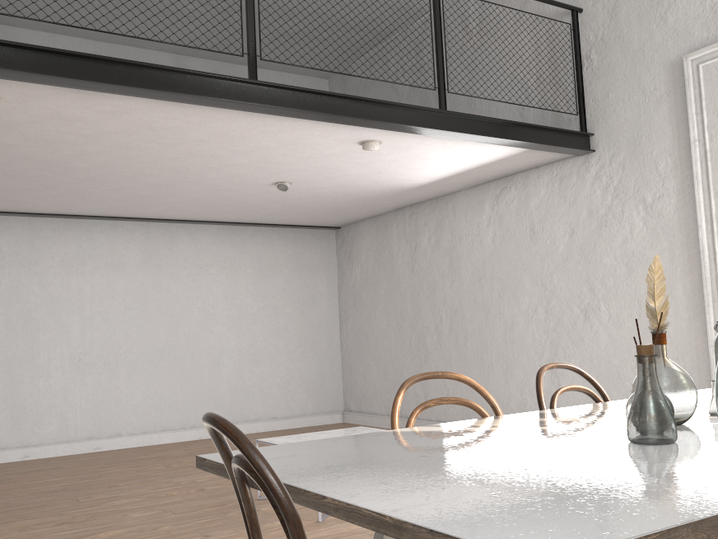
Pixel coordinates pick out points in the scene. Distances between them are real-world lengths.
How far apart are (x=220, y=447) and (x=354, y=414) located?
25.1ft

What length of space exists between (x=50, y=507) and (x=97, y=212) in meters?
3.43

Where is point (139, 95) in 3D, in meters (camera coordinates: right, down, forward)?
(-1.22, -0.97, 4.07)

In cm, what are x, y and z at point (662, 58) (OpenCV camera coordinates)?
(224, -156, 544)

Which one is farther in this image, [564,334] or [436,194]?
[436,194]

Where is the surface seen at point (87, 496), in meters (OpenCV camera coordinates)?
(-1.96, 1.64, 5.22)

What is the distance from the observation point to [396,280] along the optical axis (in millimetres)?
8269

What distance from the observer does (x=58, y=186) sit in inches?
246

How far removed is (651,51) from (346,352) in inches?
201

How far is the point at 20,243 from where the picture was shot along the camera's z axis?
740cm

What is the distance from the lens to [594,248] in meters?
5.94

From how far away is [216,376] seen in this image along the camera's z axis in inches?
329

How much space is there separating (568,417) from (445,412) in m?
5.52

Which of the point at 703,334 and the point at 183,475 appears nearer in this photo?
the point at 703,334

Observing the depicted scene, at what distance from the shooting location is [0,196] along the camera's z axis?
6515mm

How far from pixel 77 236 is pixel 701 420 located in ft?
23.0

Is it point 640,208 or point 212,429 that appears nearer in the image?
point 212,429

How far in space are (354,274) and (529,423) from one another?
7.03m

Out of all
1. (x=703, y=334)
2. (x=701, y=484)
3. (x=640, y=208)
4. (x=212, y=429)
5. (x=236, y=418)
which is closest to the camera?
(x=701, y=484)

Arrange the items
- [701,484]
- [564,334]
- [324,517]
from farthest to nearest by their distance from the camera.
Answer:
[564,334]
[324,517]
[701,484]

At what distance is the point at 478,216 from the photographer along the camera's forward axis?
712 cm

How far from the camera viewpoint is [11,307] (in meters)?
7.29

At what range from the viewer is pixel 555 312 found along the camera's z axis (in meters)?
6.28
